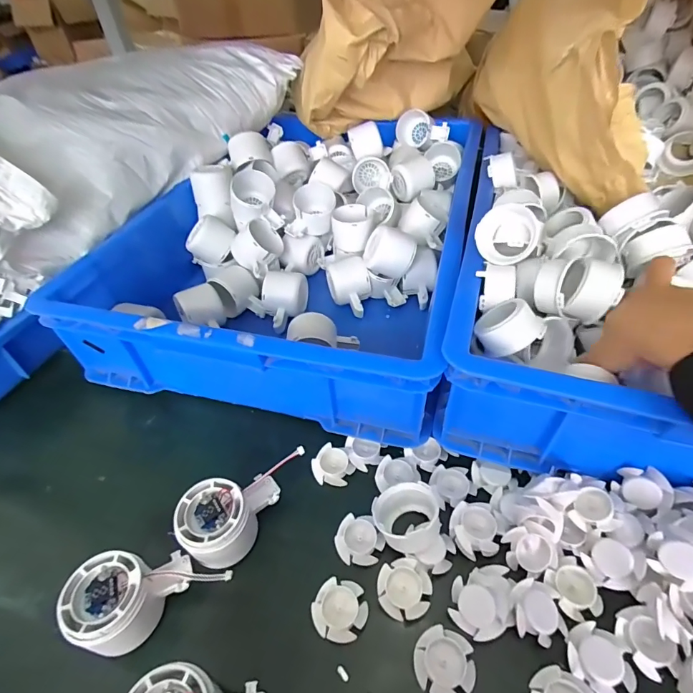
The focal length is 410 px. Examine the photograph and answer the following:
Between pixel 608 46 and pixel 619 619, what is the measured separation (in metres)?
0.465

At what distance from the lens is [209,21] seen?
1.411 m

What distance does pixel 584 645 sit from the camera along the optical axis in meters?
0.288

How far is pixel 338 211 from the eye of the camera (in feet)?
1.886

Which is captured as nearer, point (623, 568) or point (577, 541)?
point (623, 568)

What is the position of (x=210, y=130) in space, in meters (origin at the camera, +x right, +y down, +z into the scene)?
(-0.199, -0.317, 0.609)

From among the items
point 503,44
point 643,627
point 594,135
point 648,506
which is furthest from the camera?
point 503,44

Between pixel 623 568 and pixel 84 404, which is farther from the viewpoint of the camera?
pixel 84 404

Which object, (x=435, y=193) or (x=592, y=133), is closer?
(x=592, y=133)

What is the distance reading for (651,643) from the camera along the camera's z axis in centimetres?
29.0

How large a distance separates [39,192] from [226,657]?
486 millimetres

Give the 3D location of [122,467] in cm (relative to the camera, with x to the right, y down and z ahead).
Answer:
(-22.6, 12.2, 41.8)

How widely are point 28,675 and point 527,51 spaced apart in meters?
0.795

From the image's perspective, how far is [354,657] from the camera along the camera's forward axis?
11.78 inches

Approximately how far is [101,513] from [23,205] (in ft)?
1.090

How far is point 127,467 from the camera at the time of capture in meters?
0.419

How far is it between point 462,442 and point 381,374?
0.358 feet

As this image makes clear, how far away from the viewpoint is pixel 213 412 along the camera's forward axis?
46.7 centimetres

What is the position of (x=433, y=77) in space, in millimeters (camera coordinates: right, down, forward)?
(150, -464, 715)

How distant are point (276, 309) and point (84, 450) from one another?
0.263 meters

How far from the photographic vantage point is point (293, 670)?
0.295 metres

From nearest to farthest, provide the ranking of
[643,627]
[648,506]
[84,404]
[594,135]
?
[643,627] < [648,506] < [594,135] < [84,404]

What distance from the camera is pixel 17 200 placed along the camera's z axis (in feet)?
1.442
